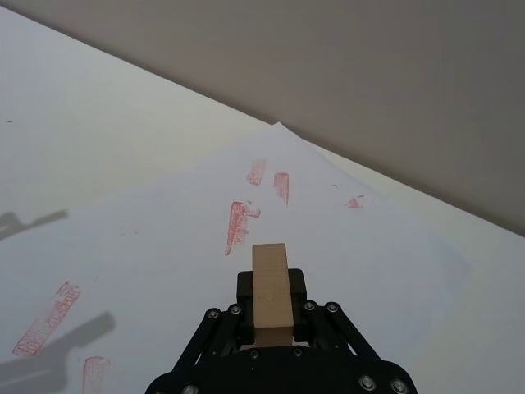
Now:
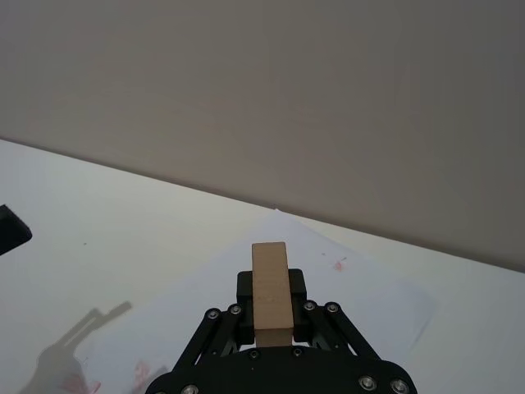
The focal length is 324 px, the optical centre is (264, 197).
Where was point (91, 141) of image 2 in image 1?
out of view
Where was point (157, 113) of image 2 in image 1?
out of view
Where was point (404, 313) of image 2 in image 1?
[432, 274]
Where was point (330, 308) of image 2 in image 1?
on the gripper
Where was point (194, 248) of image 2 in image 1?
[163, 152]
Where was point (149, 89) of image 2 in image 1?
out of view
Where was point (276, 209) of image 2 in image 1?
[278, 123]
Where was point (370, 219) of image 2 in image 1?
[398, 154]
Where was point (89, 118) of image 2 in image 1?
out of view
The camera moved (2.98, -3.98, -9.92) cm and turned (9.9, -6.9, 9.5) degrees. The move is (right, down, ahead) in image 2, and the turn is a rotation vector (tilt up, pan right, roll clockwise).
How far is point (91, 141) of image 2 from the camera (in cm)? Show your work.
Same point in image 1: out of view, so can't triangulate
Estimated depth: about 53.7 cm
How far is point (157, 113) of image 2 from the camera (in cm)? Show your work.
Same point in image 1: out of view, so can't triangulate
Estimated depth: about 44.5 cm
